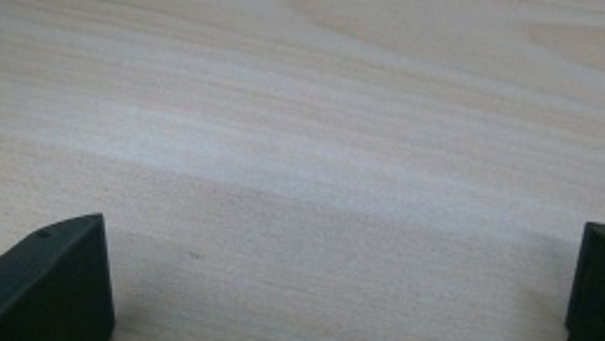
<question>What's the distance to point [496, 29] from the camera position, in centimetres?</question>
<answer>Close to 15 centimetres.</answer>
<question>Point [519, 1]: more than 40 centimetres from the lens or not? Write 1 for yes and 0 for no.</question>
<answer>0</answer>
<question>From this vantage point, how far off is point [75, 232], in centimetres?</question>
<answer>It's roughly 8 centimetres from the lens.</answer>
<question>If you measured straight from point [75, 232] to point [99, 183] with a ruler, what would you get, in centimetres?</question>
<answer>I get 5 centimetres.</answer>
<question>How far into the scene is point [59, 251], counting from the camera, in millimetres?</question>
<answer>It's roughly 70 millimetres from the lens.</answer>
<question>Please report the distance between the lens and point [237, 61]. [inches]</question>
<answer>Roughly 6 inches from the viewpoint.</answer>
